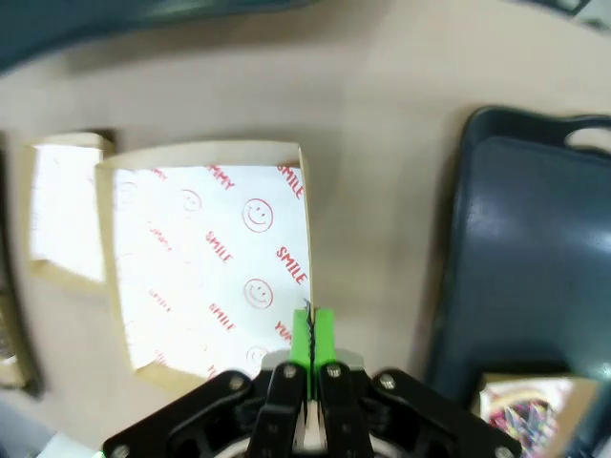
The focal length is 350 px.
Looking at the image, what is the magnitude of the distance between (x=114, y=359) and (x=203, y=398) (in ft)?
1.07

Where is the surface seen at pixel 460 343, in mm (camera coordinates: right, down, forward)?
(131, 90, 265)

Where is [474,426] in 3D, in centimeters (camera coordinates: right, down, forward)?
(4.2, 4.7, 7.1)

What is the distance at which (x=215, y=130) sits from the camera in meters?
0.26

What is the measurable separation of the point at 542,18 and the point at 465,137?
0.15 metres

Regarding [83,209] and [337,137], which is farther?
[83,209]

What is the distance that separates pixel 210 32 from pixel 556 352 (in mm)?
417

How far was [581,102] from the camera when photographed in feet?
0.68

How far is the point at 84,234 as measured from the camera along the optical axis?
0.991 feet

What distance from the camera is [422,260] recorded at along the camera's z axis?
0.26 m

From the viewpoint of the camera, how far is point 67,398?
0.38m

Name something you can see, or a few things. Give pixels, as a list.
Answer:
- paper-lined box (211, 259)

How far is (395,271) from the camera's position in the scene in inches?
10.48

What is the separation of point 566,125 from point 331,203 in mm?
193

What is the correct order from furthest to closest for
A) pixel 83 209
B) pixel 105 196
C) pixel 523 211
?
pixel 83 209 > pixel 523 211 > pixel 105 196

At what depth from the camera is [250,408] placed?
0.311 feet

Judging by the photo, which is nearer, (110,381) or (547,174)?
(547,174)

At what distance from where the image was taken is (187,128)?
0.26 metres
